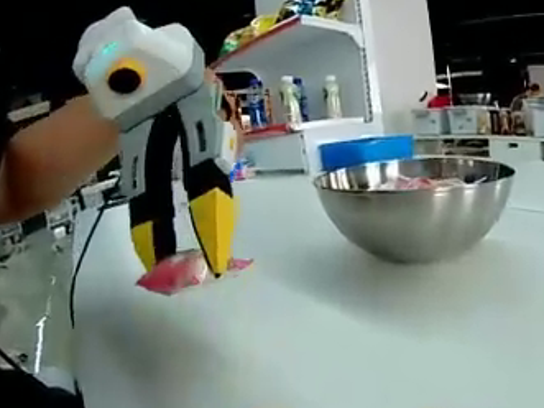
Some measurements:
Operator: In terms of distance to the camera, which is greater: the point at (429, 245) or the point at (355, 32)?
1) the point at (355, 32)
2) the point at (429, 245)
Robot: 1) the point at (355, 32)
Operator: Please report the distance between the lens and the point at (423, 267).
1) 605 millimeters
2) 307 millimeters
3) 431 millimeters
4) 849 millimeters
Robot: 2) 307 millimeters
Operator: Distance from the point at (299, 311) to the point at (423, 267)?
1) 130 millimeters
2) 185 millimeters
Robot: 1) 130 millimeters
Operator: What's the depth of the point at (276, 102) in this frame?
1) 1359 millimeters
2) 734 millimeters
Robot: 1) 1359 millimeters
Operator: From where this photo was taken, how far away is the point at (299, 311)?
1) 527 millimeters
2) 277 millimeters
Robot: 2) 277 millimeters
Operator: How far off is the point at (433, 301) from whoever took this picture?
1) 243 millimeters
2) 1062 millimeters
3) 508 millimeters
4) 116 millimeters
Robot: 1) 243 millimeters
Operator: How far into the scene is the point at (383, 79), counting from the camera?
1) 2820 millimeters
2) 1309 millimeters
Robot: 1) 2820 millimeters
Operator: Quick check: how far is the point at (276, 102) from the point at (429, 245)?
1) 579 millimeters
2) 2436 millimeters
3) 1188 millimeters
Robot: 3) 1188 millimeters
